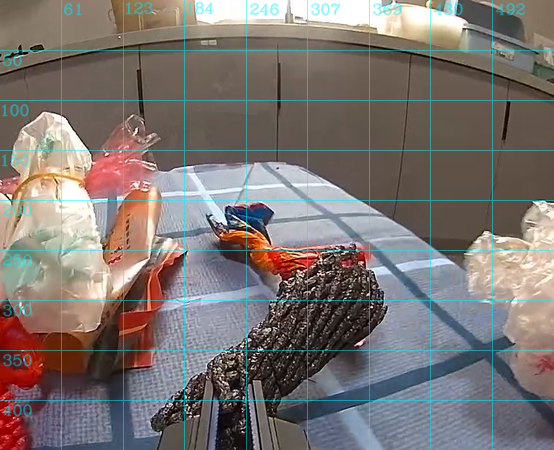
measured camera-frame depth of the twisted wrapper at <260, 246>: 27.0 cm
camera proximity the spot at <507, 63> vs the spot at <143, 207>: the spot at <143, 207>
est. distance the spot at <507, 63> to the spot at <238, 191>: 153.3 cm
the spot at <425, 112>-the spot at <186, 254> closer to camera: the spot at <186, 254>
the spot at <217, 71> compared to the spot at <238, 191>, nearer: the spot at <238, 191>
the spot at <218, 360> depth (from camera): 13.0 cm
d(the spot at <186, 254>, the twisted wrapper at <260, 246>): 6.8 cm
